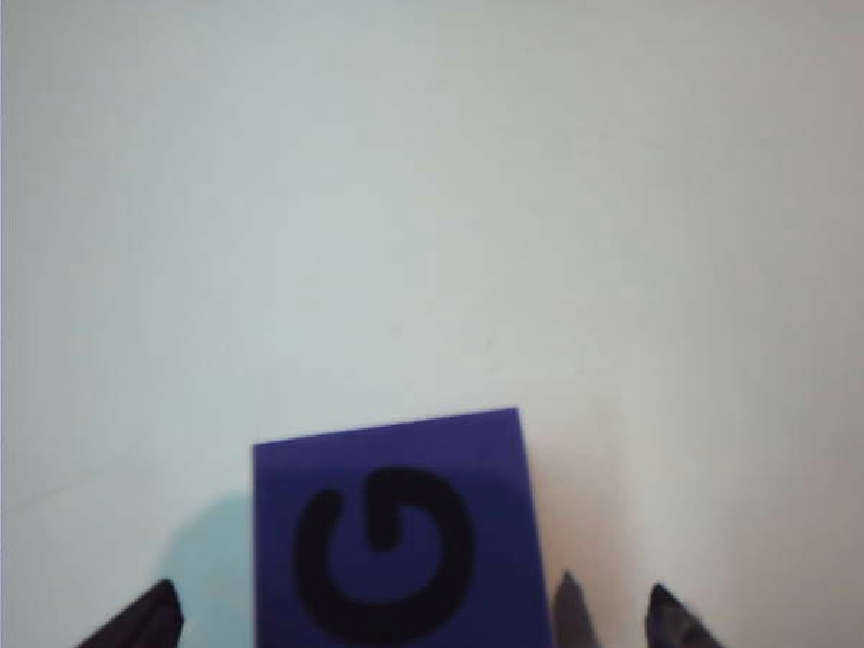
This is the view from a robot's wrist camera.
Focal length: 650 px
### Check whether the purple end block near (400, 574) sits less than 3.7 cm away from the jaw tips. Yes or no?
Yes.

